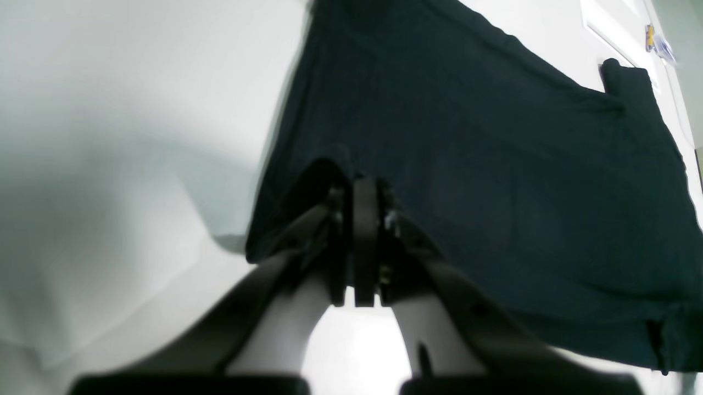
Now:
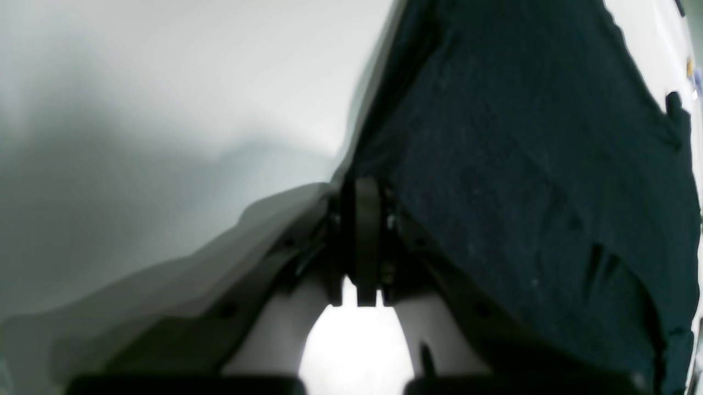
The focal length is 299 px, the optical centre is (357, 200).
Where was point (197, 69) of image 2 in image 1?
[139, 206]
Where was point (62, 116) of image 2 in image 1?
[64, 254]
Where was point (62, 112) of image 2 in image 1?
[63, 252]
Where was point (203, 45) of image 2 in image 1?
[141, 190]
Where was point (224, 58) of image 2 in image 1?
[155, 193]
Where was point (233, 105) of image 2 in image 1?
[164, 220]
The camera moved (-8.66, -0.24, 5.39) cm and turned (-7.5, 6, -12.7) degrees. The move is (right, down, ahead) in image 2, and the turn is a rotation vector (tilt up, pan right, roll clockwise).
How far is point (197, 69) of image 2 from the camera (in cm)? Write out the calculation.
In image 1: (139, 206)
Lens distortion: small
Corrected for the turn = (139, 206) rotated by (7.5, -6, 12.7) degrees = (92, 109)
Shift in x = 92 − 197 = -105 px
Pixels from centre = 92 − 357 = -265 px
Depth = (focal length × move right − pixels from centre × move ahead) / shift = (299 × (-8.66) − (-265) × 5.39) / (-105) = (-2589.34 − (-1428.35)) / (-105) = -1160.99 / (-105) = 11.1 cm
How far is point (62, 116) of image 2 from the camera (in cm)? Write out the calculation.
In image 1: (64, 254)
Lens distortion: small
Corrected for the turn = (64, 254) rotated by (7.5, -6, 12.7) degrees = (-5, 142)
Shift in x = -5 − 62 = -67 px
Pixels from centre = -5 − 357 = -362 px
Depth = (focal length × move right − pixels from centre × move ahead) / shift = (299 × (-8.66) − (-362) × 5.39) / (-67) = (-2589.34 − (-1951.18)) / (-67) = -638.16 / (-67) = 9.5 cm
